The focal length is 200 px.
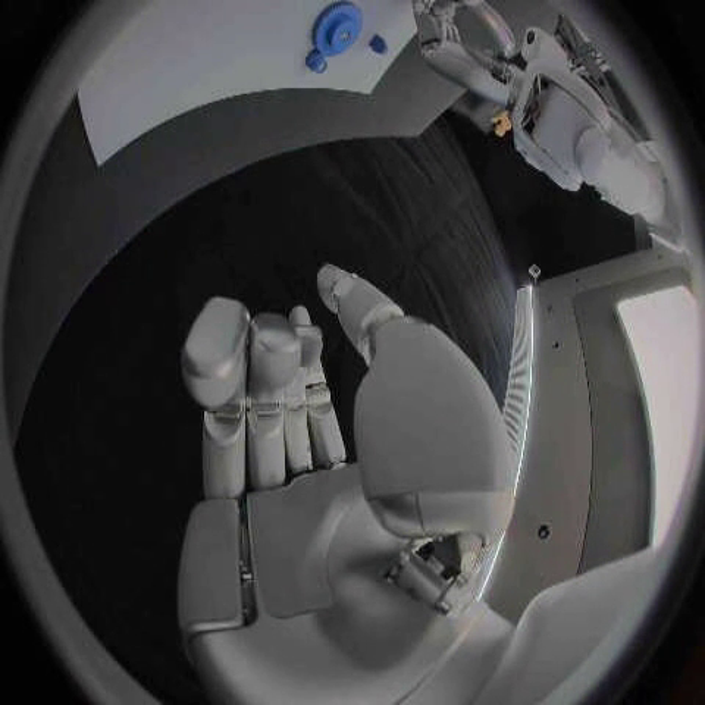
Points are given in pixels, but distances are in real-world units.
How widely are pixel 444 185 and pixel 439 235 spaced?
500 mm

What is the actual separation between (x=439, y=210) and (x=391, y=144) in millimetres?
469

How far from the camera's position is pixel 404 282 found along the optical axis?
0.845m

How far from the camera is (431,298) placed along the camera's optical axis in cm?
94.2

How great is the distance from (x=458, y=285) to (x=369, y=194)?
74.3 cm

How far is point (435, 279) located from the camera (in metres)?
0.984

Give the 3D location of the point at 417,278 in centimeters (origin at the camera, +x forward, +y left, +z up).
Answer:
(90.0, -34.3, 28.6)

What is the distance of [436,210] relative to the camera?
1.091 metres

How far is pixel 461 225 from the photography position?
50.35 inches

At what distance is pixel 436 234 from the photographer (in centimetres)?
104.8

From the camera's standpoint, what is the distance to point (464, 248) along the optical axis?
1.248 meters

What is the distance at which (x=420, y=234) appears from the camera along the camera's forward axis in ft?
3.134

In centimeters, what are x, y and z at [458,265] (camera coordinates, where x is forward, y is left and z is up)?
(116.1, -75.3, 46.8)

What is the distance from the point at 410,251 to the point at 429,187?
578mm

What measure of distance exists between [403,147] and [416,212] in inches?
16.88

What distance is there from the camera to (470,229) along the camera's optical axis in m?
1.370

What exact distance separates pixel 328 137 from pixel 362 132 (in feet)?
0.358

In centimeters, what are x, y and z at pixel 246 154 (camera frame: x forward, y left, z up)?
(21.3, 14.8, 23.2)
